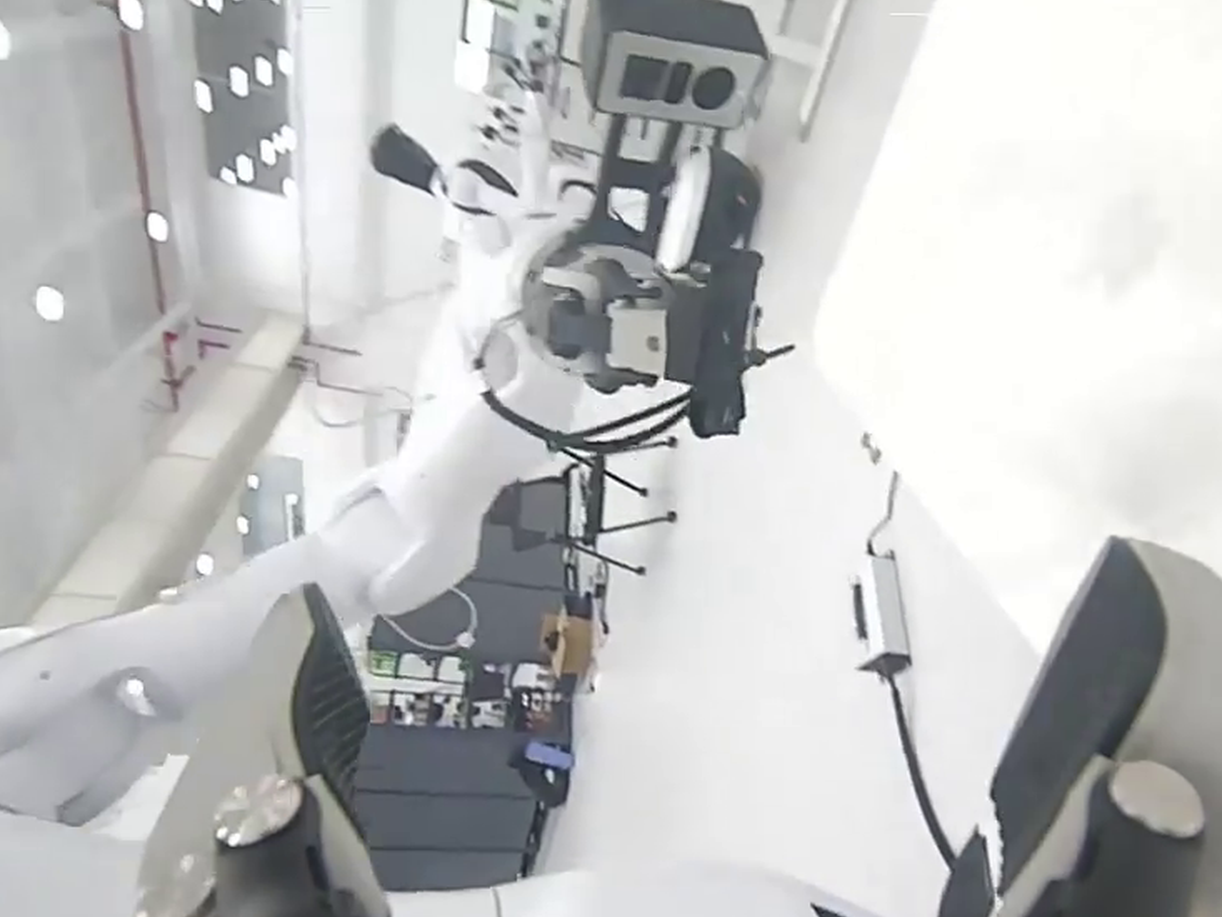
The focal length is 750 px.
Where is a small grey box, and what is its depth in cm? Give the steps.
Position in the image: (657, 52)
Endpoints: (582, 41), (764, 68)
Size in the image = √((764 − 582)² + (68 − 41)²) = 184 px
Actual size ≈ 7.2 cm
Distance from the camera = focal length × actual size ÷ size in the image = 750 × 7.2 ÷ 184 = 29.3 cm
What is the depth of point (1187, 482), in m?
0.333
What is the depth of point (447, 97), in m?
6.441
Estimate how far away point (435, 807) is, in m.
4.589
